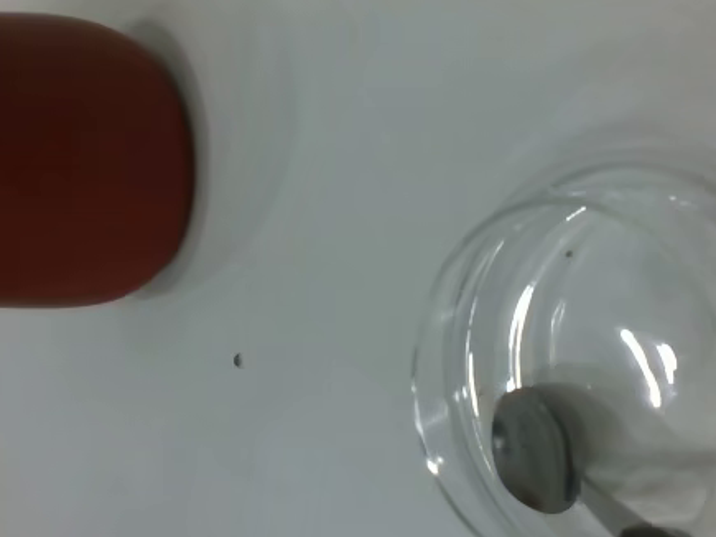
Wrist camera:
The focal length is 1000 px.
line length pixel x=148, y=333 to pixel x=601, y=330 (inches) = 7
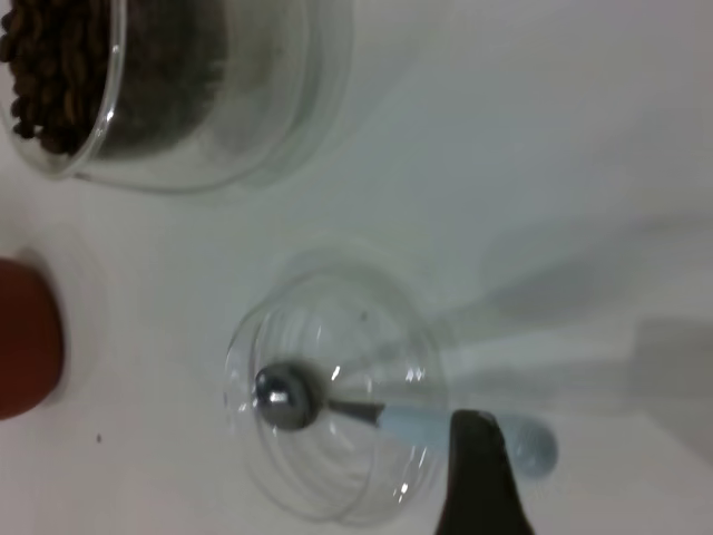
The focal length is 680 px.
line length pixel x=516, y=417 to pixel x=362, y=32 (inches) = 5
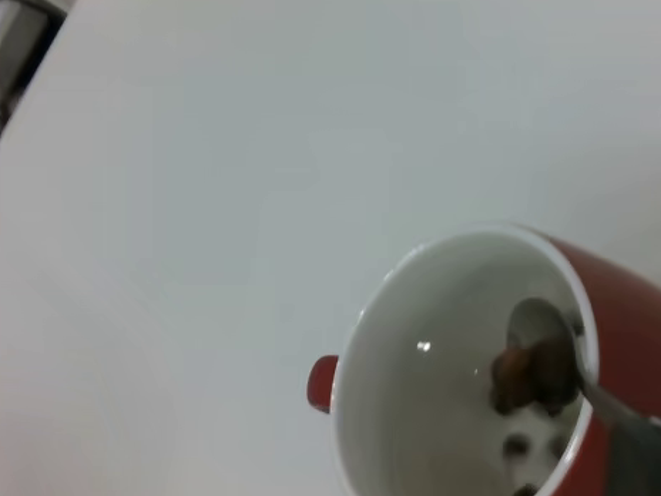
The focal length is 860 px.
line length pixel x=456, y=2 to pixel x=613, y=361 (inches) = 9
